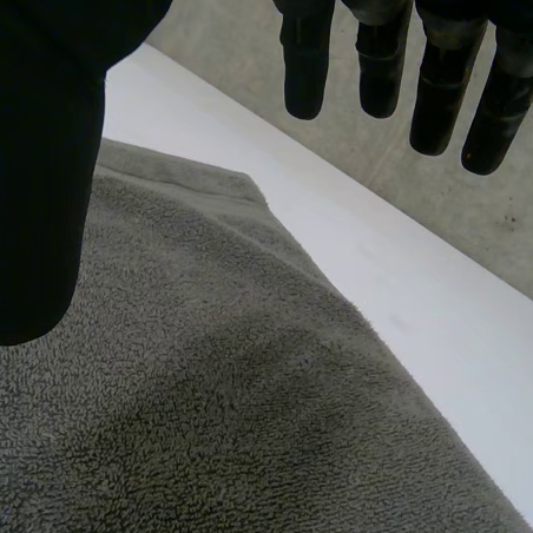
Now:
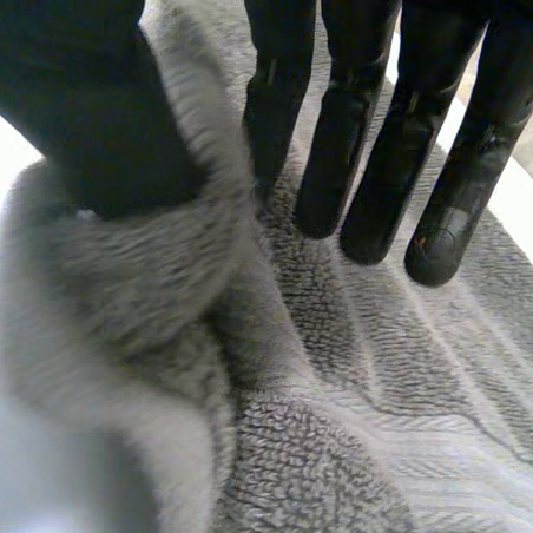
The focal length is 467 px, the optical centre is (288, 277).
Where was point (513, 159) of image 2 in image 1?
[379, 198]
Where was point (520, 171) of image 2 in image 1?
[388, 208]
